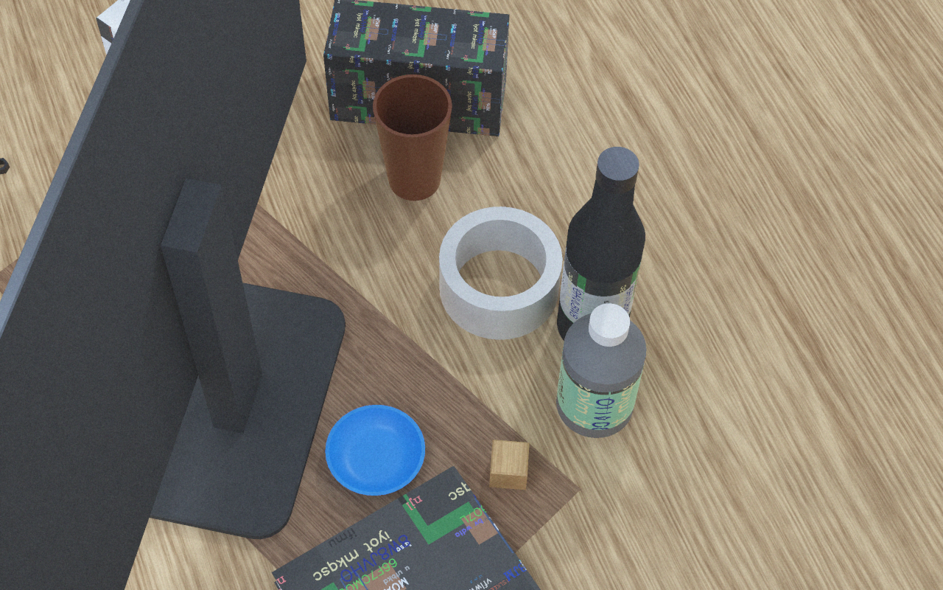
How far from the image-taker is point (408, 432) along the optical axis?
48.88 inches

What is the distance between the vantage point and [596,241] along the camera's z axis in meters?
1.162

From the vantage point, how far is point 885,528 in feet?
3.991

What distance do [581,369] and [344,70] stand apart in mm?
365

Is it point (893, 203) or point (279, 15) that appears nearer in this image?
point (279, 15)

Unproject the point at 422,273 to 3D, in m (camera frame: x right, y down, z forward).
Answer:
(-0.042, -0.018, 1.332)

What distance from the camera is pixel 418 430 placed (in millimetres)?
1235

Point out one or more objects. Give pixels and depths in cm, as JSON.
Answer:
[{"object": "box", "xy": [419, 49], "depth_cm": 133.9}, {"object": "bottle", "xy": [603, 243], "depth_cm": 116.1}]

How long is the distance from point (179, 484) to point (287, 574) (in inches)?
4.76

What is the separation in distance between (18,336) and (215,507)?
430mm

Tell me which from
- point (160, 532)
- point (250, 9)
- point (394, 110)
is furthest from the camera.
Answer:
point (394, 110)

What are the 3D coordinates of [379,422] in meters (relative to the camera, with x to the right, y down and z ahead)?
(-0.074, 0.104, 1.249)

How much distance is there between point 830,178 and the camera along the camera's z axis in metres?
1.390

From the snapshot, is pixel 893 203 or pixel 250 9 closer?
pixel 250 9

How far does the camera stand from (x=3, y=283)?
1.320m

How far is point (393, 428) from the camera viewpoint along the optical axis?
124.8 cm

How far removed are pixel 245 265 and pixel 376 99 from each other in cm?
18.5

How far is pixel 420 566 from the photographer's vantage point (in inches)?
46.09
